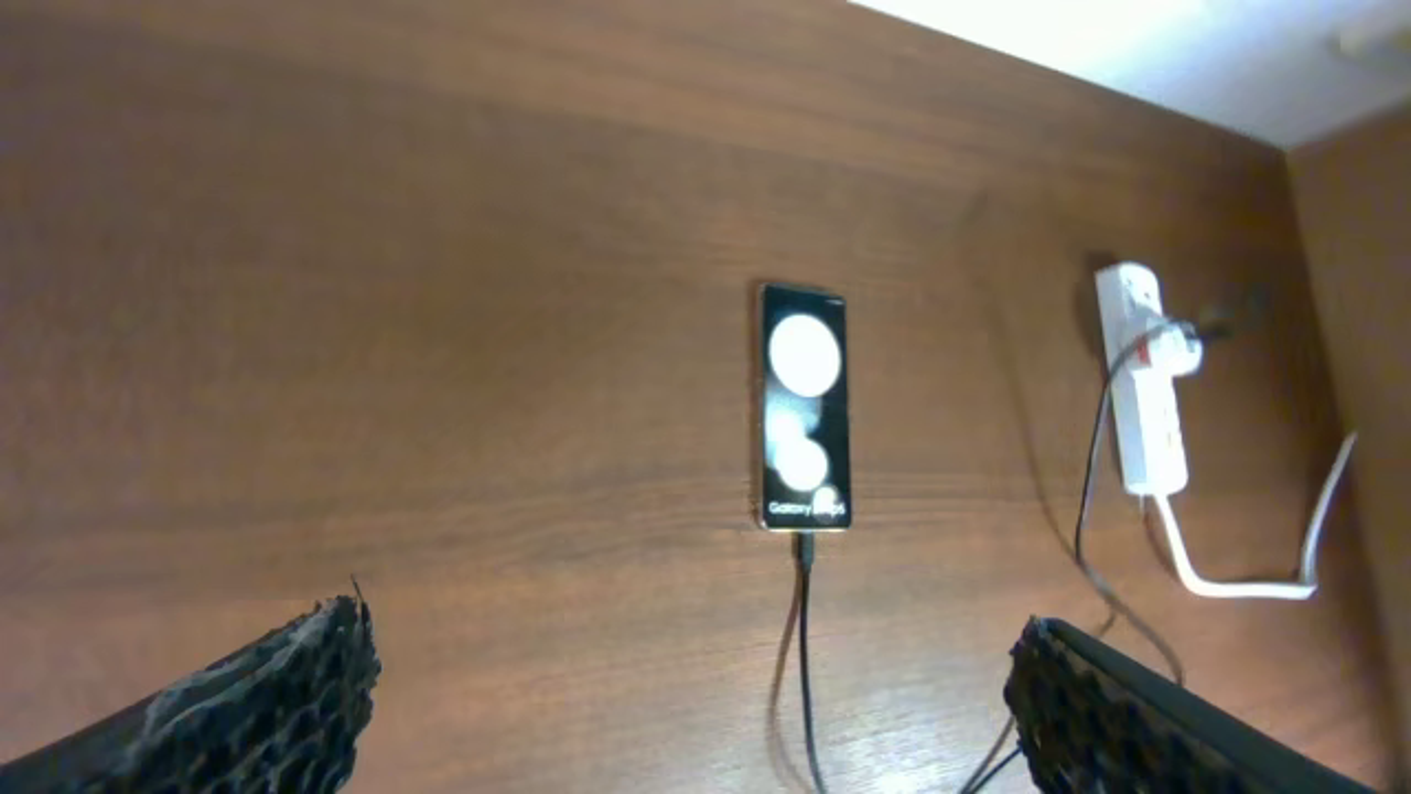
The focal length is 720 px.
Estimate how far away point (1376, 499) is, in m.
0.824
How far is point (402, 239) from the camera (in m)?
0.391
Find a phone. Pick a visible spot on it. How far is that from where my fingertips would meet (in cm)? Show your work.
Where the fingertips would meet: pixel (700, 651), depth: about 9.5 cm
Phone: pixel (801, 378), depth: about 48.7 cm
Ahead = object depth - fingertip depth = 48.7 - 9.5 = 39.2 cm
Right of the fingertips: about 6.5 cm
Down from the fingertips: about -4.7 cm
Distance = sqrt(ahead^2 + right^2 + down^2) = sqrt(39.2^2 + 6.5^2 + (-4.7)^2) = 40.0 cm
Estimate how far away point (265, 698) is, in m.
0.072
